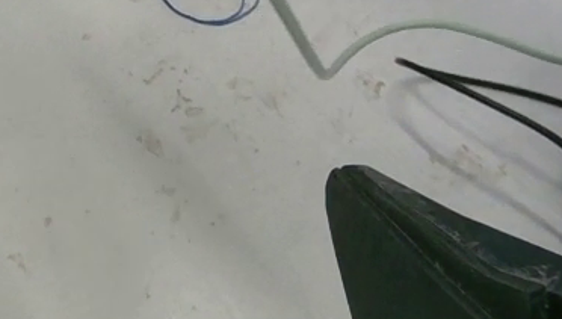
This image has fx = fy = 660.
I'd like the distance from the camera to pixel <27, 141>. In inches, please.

15 in

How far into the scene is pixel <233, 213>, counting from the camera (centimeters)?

36 cm

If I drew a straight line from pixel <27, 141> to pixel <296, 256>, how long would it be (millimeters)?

173 mm

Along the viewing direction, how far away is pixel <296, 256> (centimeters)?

34 cm

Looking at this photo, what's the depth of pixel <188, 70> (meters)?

0.41 m

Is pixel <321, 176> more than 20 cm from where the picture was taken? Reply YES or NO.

YES

